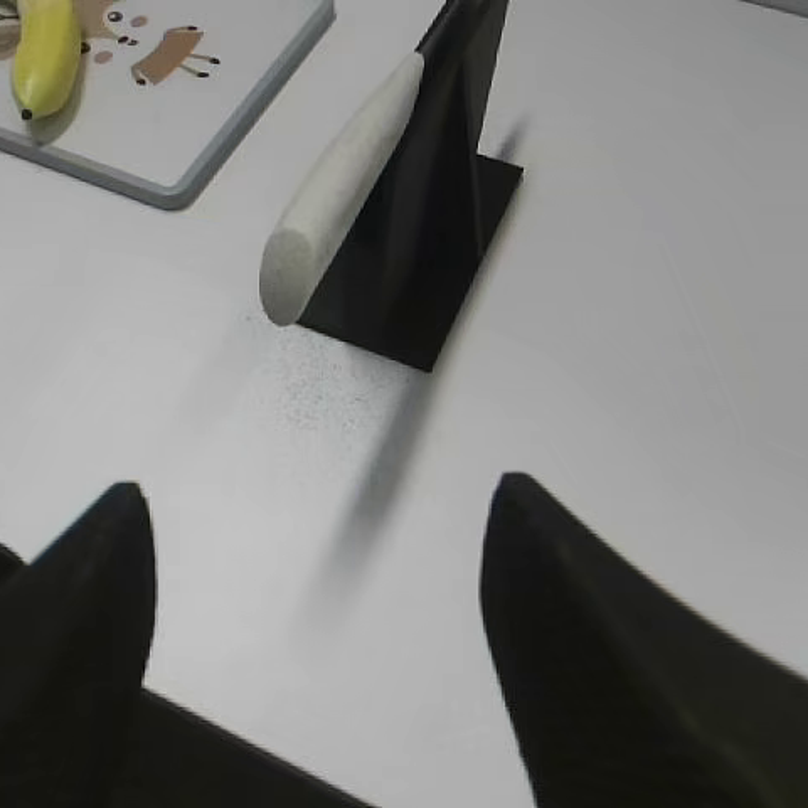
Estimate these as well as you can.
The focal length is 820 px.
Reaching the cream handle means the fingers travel 10 mm to the right, 18 mm up and 179 mm forward.
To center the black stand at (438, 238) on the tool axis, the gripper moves 65 mm to the right and 40 mm down.
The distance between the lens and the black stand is 428 mm.
